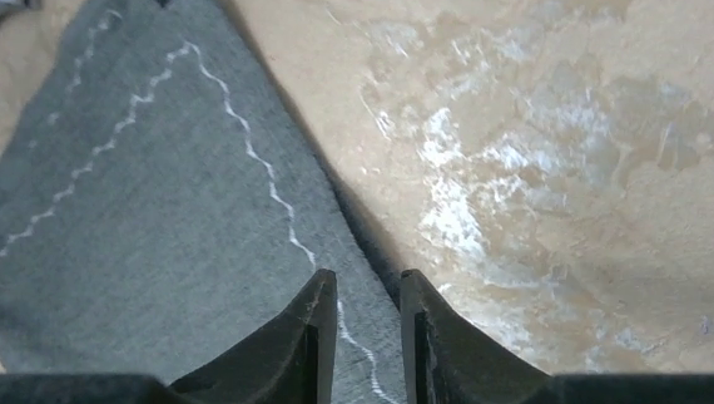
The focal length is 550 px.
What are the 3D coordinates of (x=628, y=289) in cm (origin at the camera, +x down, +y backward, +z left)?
(2.8, -17.3, -8.9)

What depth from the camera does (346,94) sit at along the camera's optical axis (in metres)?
0.223

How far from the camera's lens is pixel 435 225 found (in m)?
0.206

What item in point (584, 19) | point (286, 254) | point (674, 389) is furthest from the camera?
point (286, 254)

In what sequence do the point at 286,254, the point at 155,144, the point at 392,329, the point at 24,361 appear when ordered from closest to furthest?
the point at 392,329 → the point at 286,254 → the point at 155,144 → the point at 24,361

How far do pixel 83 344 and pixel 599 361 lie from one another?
0.271 metres

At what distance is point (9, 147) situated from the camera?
33.0 centimetres

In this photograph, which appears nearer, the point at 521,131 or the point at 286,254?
the point at 521,131

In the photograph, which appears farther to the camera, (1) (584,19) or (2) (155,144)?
(2) (155,144)

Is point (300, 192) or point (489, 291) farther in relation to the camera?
point (300, 192)

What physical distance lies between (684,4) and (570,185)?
2.51 inches

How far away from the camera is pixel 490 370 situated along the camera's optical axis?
0.077 m

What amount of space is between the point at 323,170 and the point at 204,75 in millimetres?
78

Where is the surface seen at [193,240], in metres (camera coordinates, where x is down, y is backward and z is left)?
(0.019, -0.268, 0.080)

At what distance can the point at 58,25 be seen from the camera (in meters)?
0.312

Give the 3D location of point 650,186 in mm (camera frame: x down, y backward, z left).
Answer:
(-5, -170, -93)

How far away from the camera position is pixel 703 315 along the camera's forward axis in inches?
6.41

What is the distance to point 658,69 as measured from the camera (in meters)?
0.168

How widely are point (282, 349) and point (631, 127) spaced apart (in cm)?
13.9

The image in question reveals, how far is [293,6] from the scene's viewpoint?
23.5cm

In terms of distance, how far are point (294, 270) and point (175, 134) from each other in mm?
94

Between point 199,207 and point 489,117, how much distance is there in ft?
0.478

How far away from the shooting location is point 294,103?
0.775 ft
